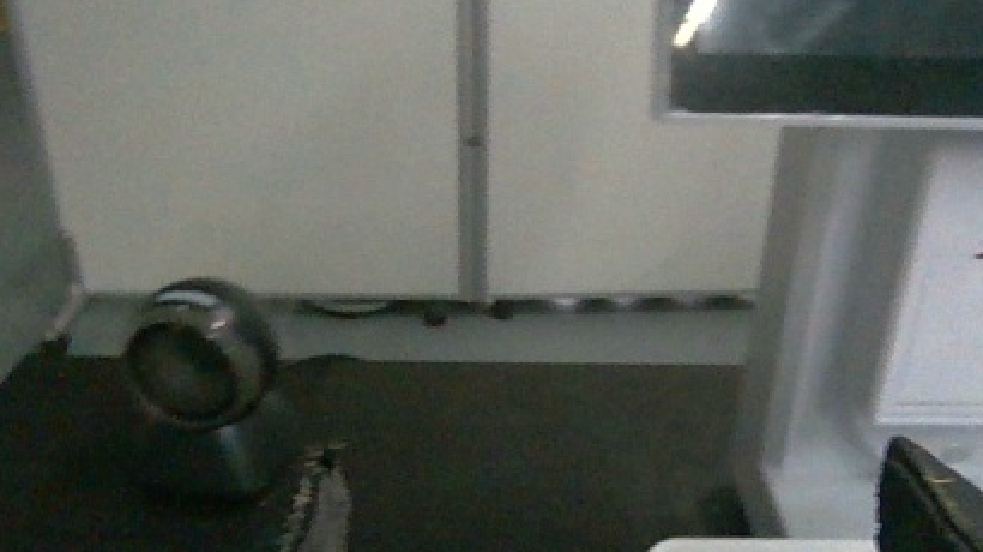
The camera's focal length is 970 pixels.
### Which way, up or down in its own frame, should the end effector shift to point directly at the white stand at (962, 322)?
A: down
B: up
A

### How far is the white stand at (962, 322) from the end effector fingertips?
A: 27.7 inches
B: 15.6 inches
B

